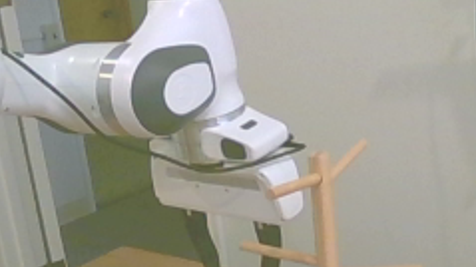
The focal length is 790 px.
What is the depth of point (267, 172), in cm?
81.5
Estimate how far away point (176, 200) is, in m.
0.94
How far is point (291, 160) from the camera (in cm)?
83.9
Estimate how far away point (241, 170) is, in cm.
84.0
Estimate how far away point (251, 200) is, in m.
0.85
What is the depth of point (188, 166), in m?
0.90
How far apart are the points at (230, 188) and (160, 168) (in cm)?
10.6
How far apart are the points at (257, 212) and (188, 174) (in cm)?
10.3
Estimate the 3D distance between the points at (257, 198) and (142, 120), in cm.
17.3
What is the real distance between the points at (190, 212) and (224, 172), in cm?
9.6
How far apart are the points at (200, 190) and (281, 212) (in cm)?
11.6
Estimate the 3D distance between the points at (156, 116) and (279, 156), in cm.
15.6
